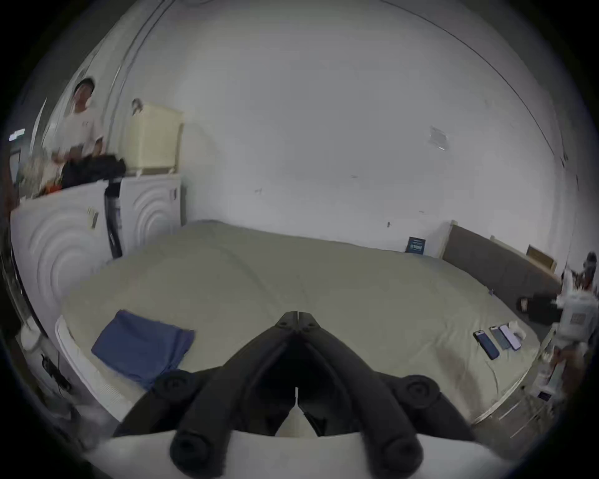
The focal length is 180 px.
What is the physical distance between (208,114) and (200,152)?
31.1 centimetres

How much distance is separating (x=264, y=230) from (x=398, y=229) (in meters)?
1.014

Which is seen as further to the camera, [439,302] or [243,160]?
[243,160]

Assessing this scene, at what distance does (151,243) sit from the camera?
705 millimetres

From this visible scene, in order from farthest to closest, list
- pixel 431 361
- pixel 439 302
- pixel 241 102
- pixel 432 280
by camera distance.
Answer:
pixel 241 102 → pixel 432 280 → pixel 439 302 → pixel 431 361

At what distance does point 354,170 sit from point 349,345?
106.2 cm

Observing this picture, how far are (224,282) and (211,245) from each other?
33.5cm

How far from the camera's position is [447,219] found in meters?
1.163

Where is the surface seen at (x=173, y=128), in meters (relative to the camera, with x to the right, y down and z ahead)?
(-0.930, -0.828, 0.916)

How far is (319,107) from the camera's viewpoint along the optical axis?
0.978m

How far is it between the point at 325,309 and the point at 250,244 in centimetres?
56.8

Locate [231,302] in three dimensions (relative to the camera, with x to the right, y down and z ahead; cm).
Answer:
(-20.3, 18.6, 48.0)

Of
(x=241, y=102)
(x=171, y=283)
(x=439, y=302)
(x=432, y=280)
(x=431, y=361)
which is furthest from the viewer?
(x=241, y=102)

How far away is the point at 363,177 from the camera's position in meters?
1.122

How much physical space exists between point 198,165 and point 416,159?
1.645m

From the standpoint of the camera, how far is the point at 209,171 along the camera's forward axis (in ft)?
3.780

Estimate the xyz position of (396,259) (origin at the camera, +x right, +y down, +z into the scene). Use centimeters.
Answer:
(63.4, 12.4, 104.5)

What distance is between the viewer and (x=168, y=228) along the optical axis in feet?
3.302

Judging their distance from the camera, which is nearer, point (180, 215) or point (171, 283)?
point (171, 283)

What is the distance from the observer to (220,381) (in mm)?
49

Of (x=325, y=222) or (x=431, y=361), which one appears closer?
(x=431, y=361)

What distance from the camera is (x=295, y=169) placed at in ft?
3.702

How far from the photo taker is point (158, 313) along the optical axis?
36.2cm
